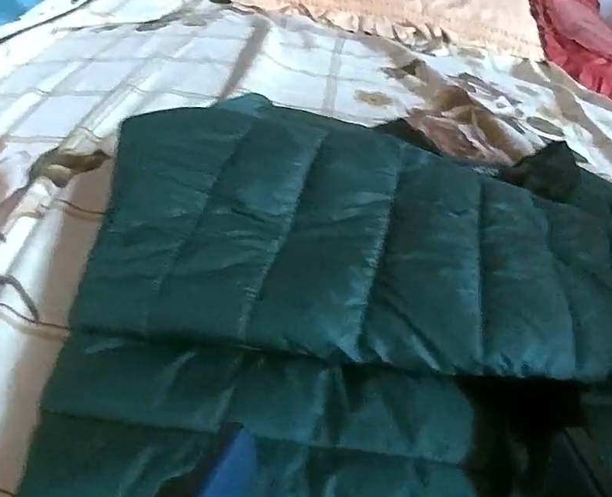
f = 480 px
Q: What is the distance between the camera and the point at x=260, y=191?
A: 9.9 in
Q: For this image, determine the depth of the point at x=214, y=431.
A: 6.8 in
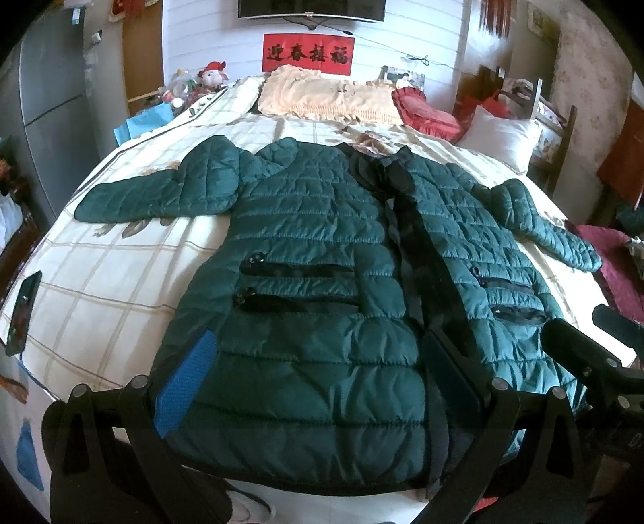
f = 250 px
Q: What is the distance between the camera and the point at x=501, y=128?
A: 30.1 in
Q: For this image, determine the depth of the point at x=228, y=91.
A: 35.5 in
